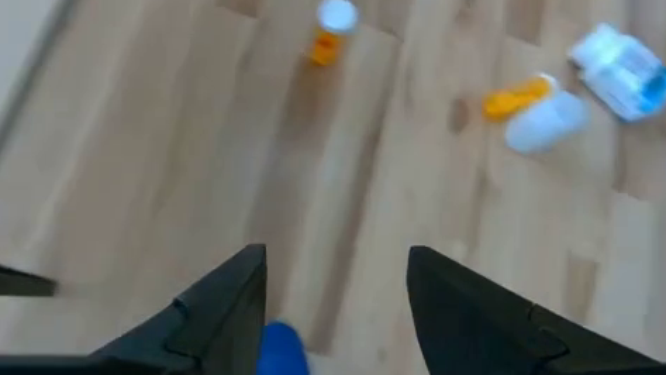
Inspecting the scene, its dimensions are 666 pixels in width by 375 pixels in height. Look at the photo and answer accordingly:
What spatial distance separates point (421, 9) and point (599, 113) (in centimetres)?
19.6

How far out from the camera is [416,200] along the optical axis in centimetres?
38.4

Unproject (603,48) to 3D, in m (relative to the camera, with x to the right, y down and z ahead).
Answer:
(0.244, -0.126, 0.426)

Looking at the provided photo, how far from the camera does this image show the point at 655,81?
1.380 ft

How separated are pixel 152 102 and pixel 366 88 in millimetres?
178

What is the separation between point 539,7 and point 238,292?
0.486 meters

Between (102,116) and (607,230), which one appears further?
(607,230)

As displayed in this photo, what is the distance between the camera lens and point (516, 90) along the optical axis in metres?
0.413

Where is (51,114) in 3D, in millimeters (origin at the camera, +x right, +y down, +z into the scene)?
(-213, -55, 330)

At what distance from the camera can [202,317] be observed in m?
0.067

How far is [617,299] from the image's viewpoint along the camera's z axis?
0.407 meters

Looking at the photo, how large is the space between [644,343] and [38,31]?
0.561 m

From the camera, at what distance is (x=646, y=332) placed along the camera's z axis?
1.332 feet

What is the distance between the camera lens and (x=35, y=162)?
1.050 ft

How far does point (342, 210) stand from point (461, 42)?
0.654ft

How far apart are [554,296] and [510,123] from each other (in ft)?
0.498

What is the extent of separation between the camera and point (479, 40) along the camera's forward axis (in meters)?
0.436

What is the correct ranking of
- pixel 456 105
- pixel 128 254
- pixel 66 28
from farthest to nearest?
pixel 456 105, pixel 66 28, pixel 128 254

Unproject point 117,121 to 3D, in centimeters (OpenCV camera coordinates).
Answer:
(-16.6, -5.1, 34.1)

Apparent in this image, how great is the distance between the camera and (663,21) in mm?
496

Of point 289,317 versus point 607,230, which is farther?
point 607,230

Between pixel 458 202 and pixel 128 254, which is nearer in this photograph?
pixel 128 254

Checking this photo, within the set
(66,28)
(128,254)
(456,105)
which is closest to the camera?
(128,254)
